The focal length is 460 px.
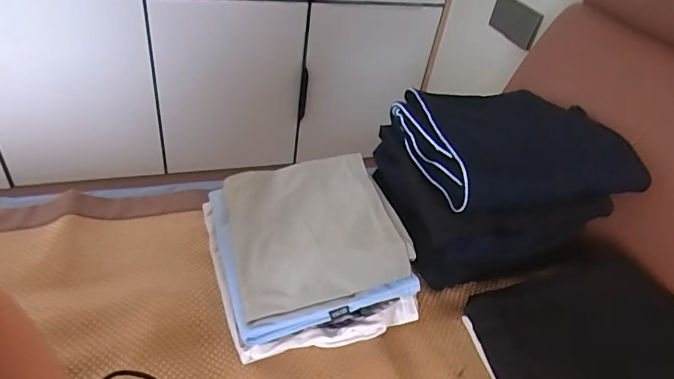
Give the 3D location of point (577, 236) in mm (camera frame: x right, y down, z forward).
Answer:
(337, 66, 643)

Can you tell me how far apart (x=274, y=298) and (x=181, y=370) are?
13.1 centimetres

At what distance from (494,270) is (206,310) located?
40.4cm

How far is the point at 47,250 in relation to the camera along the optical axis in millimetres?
597

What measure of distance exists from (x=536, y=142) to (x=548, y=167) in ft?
0.162

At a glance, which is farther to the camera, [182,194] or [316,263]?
[182,194]

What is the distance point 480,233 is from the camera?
0.573 m

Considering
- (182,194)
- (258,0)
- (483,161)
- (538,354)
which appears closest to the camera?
(538,354)

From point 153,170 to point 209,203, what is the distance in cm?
78.4

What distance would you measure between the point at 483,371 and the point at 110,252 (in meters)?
0.507

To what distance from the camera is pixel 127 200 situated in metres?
0.701

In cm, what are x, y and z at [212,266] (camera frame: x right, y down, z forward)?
(-17.1, 10.6, 62.3)

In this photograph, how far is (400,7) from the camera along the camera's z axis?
1.194 meters

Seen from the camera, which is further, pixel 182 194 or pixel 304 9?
pixel 304 9

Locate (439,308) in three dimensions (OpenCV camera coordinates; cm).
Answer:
(13.9, 16.1, 61.9)

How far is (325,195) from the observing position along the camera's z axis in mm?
656

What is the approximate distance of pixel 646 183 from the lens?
1.915 ft

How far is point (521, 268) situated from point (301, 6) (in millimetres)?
832

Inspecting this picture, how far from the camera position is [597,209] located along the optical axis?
59.3cm

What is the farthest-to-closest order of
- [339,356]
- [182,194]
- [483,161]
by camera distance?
[182,194] → [483,161] → [339,356]

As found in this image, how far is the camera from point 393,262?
546mm

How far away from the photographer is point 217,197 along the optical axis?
0.684 meters

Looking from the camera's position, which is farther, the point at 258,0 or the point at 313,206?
the point at 258,0
